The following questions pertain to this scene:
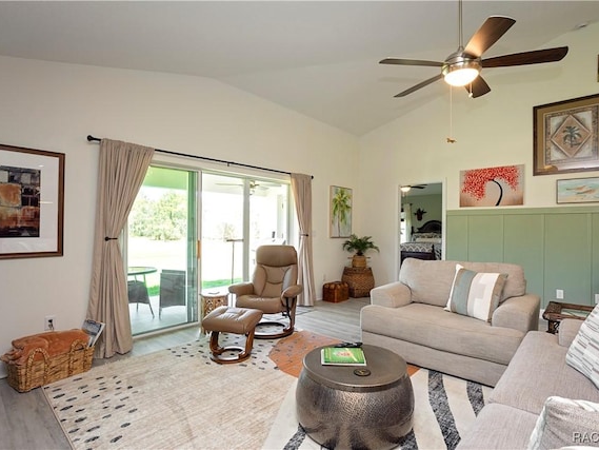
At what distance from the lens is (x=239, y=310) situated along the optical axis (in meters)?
3.32

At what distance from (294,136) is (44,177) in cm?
340

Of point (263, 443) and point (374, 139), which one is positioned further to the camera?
point (374, 139)

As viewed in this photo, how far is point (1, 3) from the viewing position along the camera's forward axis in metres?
2.19

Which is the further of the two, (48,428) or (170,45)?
(170,45)

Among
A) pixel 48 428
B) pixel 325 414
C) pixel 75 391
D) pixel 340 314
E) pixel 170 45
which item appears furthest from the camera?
pixel 340 314

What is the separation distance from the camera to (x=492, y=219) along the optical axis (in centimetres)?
487

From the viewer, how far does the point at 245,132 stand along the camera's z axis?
465cm

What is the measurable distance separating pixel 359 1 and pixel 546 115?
348 centimetres

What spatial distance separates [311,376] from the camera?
182 cm

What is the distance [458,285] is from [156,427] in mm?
2680

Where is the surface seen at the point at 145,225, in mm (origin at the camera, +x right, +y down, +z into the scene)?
(-1786, 0, 3803)

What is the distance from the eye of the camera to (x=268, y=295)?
411 cm

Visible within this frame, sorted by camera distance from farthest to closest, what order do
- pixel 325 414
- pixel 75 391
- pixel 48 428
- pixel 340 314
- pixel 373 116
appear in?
pixel 373 116, pixel 340 314, pixel 75 391, pixel 48 428, pixel 325 414

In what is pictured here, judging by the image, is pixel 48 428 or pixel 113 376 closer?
pixel 48 428

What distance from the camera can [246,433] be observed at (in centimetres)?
196

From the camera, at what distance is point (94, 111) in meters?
3.31

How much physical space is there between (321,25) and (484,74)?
125 inches

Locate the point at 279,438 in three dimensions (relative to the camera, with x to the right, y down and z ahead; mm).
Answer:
(-114, 1268, 1893)

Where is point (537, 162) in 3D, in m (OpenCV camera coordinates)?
(3.47, -0.90, 4.46)

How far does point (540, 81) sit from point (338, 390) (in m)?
5.20

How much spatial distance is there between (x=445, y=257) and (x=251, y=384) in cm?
409

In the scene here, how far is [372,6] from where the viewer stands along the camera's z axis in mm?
2810
